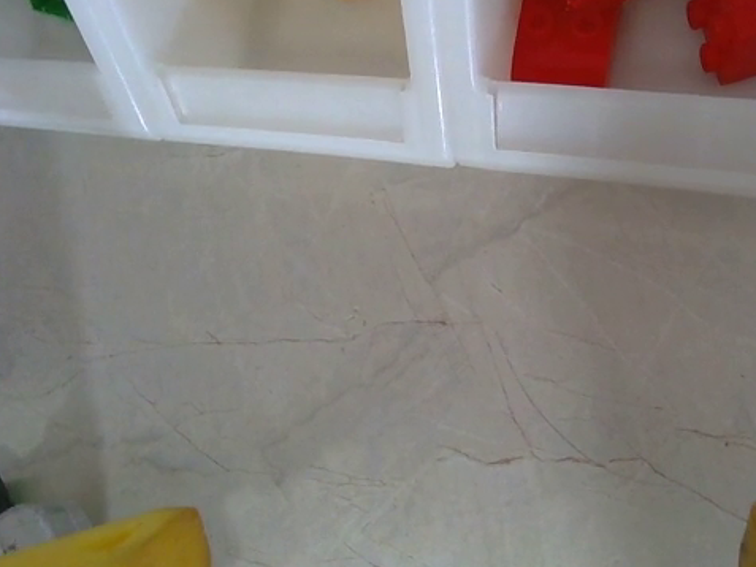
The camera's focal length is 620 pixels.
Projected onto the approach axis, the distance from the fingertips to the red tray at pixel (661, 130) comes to 0.111m.
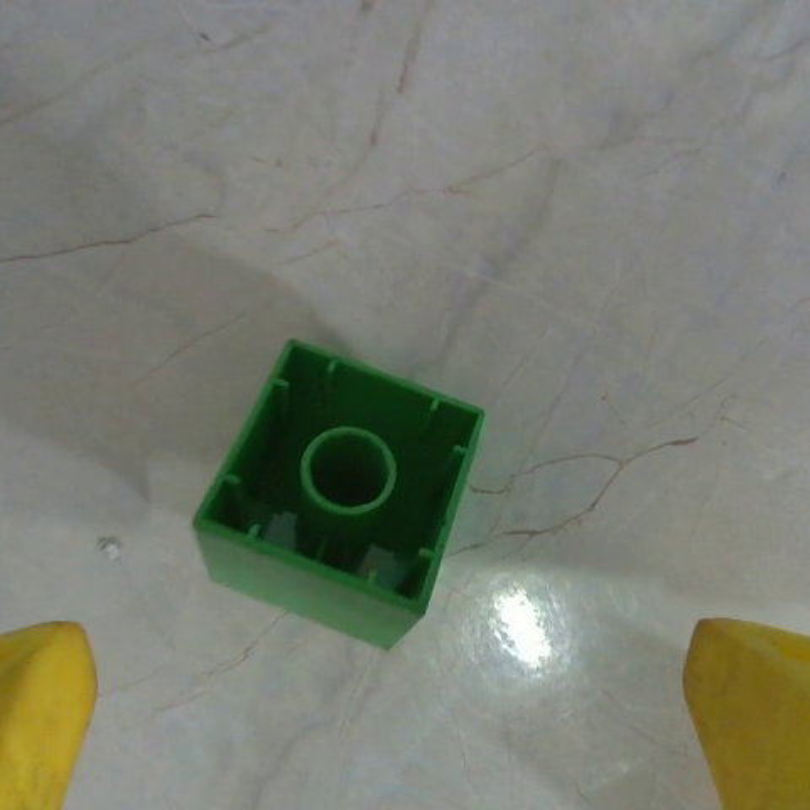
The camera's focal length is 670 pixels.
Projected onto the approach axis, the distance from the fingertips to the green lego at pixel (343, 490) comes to 0.023m.
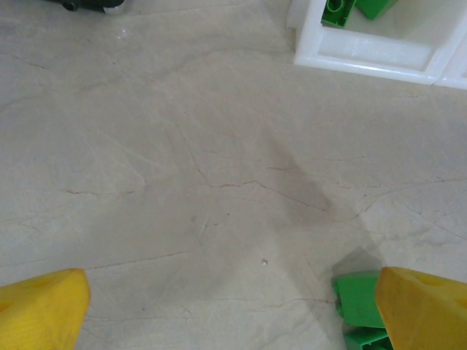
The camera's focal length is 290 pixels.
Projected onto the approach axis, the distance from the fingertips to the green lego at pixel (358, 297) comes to 0.070m.
